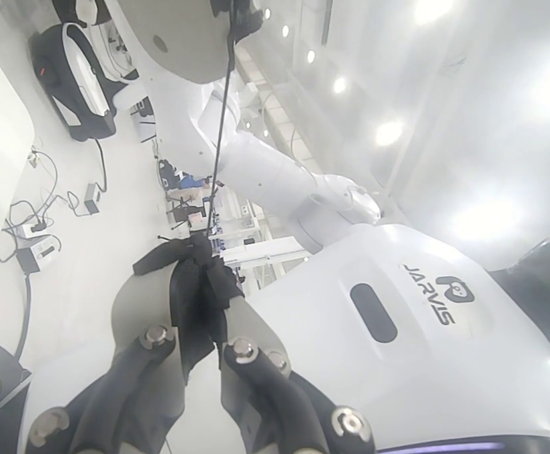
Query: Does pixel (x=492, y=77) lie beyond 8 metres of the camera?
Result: No.
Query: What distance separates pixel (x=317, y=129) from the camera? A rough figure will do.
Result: 6.6 metres.
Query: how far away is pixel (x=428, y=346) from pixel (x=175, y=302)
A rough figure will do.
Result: 0.3 metres.
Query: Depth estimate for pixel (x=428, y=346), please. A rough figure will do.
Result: 0.3 metres.
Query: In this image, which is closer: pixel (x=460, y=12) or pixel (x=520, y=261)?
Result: Pixel (x=520, y=261).
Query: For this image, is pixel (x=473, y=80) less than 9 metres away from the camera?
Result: Yes.
